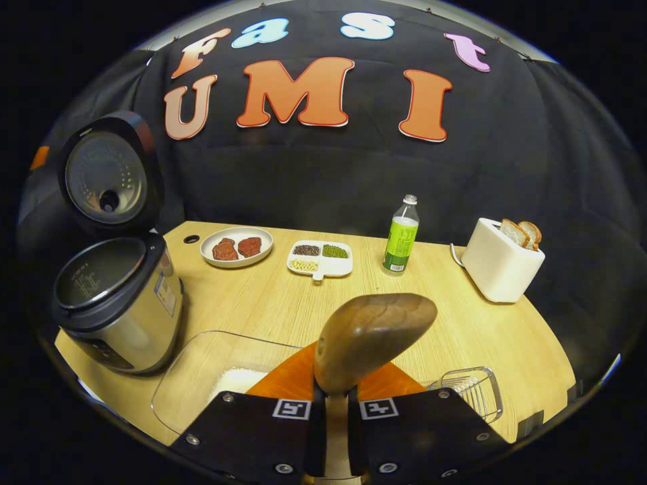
Q1. Guess how far the surface at column 234, row 342 is from the lens.
A1. 29.8 cm.

Q2. Guess how far the surface at column 465, row 186 is from the lens.
A2. 60.4 cm.

Q3. How far into the scene is the surface at column 296, row 274, counting from the camera?
A3. 49.7 cm.

Q4. The surface at column 240, row 241 or the surface at column 388, row 222, farther from camera?
A4. The surface at column 388, row 222.

Q5. Please verify whether the lens is less than 50 cm from the surface at column 488, row 379. (yes/no)
A5. Yes.

